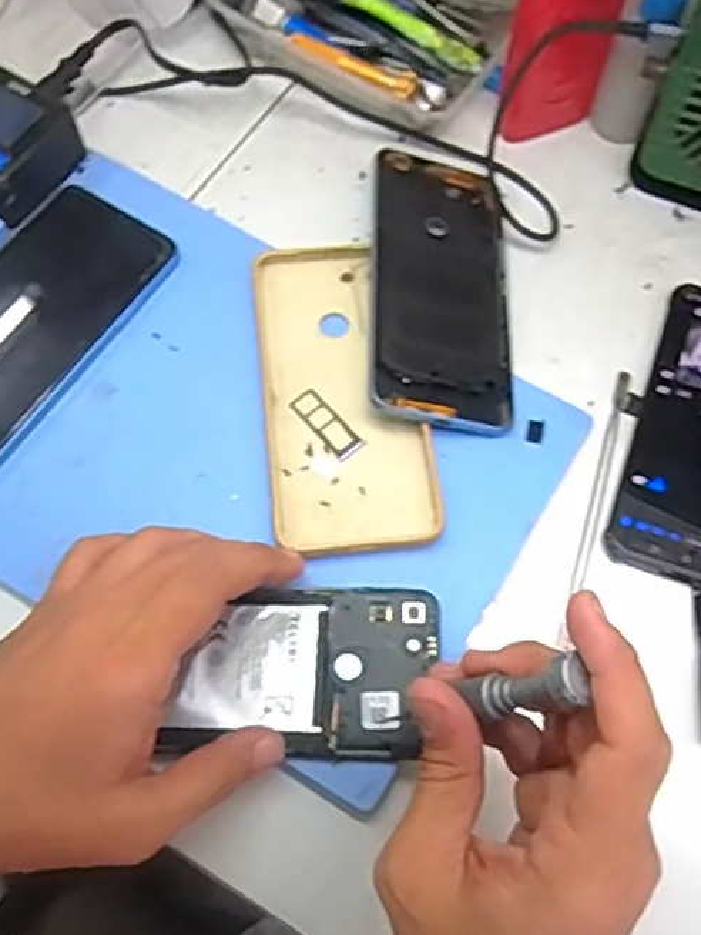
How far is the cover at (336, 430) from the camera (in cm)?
42.2
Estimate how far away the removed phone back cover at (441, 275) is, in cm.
44.4
